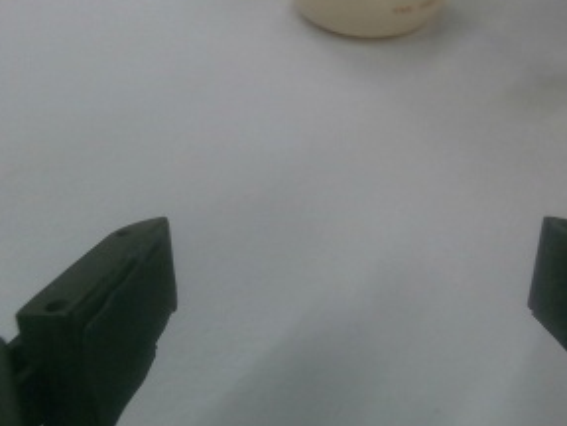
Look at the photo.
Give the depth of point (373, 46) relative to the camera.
26 cm

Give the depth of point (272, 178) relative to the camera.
19 cm

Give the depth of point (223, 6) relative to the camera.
30 cm

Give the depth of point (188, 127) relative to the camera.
22 cm

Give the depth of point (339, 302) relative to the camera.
15 cm

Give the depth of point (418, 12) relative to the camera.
25 cm

